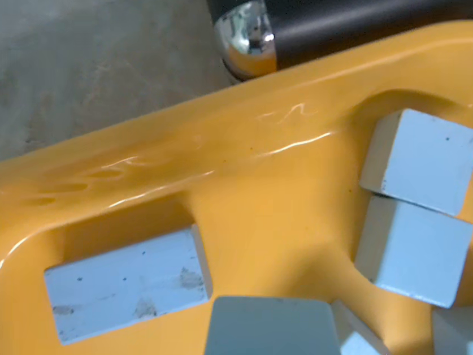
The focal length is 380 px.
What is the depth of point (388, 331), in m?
0.17
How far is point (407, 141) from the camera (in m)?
0.14
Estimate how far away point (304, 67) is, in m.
0.10
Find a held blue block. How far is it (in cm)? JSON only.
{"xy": [267, 342], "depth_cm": 8.2}
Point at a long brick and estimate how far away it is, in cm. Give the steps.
Position in the image: (126, 284)
Edge pixels: (52, 308), (200, 265)
Span in pixels = sqrt((200 - 52)^2 + (308 - 265)^2) = 154 px
Actual span ≈ 6.0 cm
Depth = focal length * actual span / span in pixels = 380 * 6.0 / 154 = 14.8 cm
